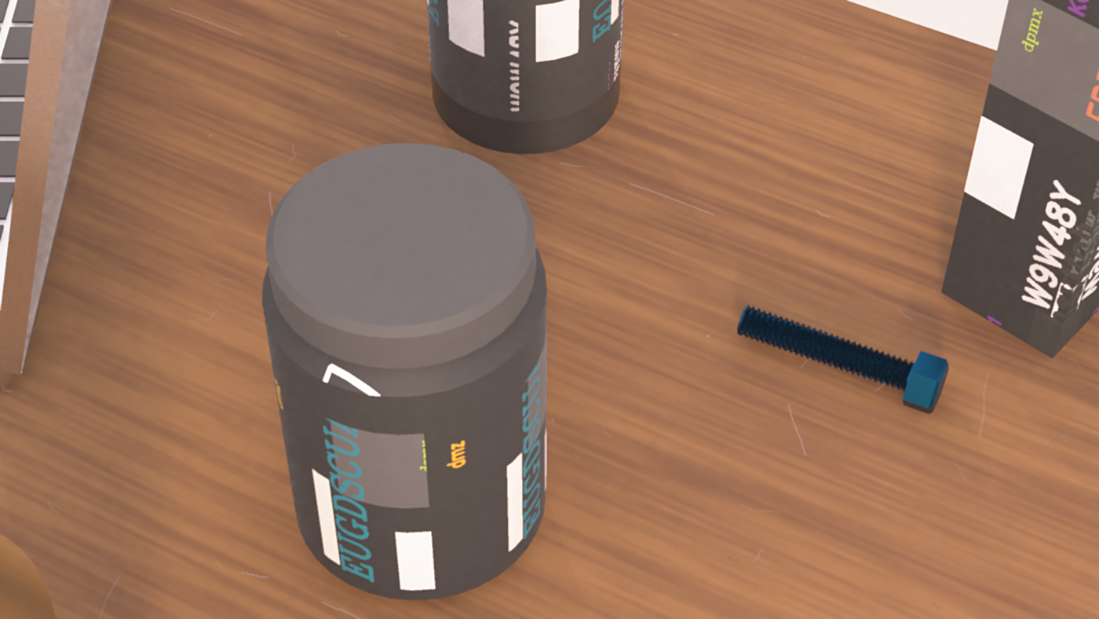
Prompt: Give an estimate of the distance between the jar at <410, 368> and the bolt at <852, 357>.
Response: Close to 0.172m.

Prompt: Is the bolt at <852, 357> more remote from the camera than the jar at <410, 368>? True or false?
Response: true

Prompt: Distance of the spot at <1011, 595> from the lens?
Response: 0.536m or so.

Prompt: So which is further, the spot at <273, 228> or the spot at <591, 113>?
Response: Looks like the spot at <591, 113>.

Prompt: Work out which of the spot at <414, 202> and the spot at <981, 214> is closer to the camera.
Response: That's the spot at <414, 202>.

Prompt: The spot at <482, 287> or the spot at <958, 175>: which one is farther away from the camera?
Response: The spot at <958, 175>, it's more distant.

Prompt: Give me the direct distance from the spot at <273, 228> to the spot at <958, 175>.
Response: About 0.268m.

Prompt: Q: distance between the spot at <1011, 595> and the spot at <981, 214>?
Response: 0.114m or so.

